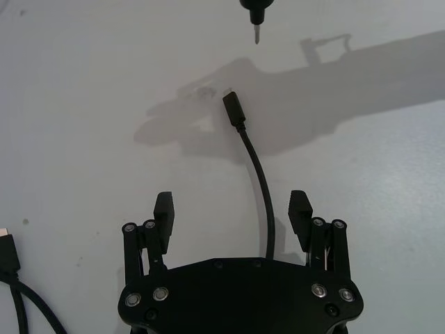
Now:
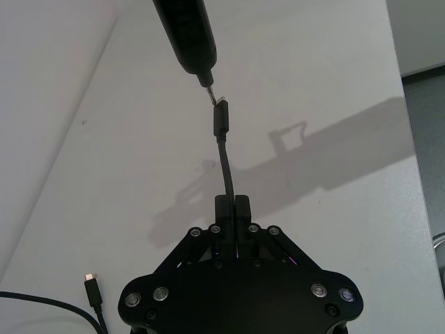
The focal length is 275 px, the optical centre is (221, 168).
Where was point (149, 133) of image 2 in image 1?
[128, 40]
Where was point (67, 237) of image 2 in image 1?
out of view
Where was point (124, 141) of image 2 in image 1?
[92, 45]
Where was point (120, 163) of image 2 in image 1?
[84, 71]
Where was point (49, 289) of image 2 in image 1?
out of view
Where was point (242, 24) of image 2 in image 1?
out of view
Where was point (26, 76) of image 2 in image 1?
out of view
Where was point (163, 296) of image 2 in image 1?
on the gripper
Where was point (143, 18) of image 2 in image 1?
out of view
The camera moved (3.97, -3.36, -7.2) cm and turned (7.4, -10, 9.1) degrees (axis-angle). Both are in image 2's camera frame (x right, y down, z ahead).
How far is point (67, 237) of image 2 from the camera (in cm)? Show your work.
In image 1: out of view, so can't triangulate
Depth ≈ 32.3 cm
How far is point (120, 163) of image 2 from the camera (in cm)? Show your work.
In image 1: (84, 71)
Lens distortion: small
Corrected for the turn = (84, 71) rotated by (-7.4, 10, -9.1) degrees = (133, 131)
Disparity in y = 131 - 163 = -32 px
Pixels from centre = 131 - 168 = -37 px
Depth = (focal length * move down - pixels from centre * move ahead) / disparity = (275 * (-3.36) - (-37) * (-7.2)) / (-32) = (-924 - 266.4) / (-32) = -1190.4 / (-32) = 37.2 cm
